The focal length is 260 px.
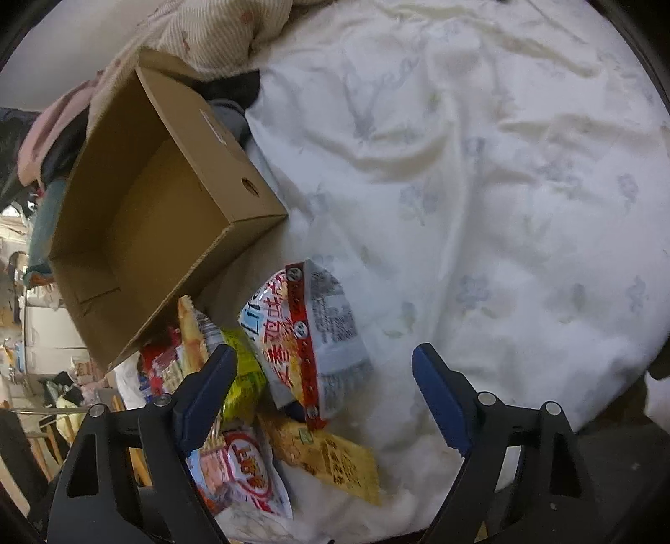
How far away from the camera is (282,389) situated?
0.515ft

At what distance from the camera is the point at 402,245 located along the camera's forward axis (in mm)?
165

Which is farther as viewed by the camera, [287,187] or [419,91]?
[287,187]

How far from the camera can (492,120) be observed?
0.13 meters

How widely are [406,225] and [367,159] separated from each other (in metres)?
0.06

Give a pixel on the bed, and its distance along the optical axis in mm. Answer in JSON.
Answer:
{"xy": [482, 168], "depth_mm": 128}

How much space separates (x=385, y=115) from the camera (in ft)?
0.56

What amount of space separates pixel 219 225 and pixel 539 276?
0.874 feet

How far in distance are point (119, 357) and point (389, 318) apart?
271 millimetres

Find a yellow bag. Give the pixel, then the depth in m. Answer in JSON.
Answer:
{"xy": [331, 460], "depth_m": 0.143}

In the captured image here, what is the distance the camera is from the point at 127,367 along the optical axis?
326 millimetres

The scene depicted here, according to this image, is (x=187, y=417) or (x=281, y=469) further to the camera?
(x=281, y=469)

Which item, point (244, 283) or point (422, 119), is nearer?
point (422, 119)

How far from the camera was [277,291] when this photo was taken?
0.13 m

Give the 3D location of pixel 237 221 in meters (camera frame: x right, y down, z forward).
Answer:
(-0.048, -0.031, 0.136)

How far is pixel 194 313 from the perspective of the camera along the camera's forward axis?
0.466 feet

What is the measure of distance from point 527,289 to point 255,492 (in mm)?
255

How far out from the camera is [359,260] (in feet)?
0.59

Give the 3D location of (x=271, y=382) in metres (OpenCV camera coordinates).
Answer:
(-0.035, 0.069, 0.159)
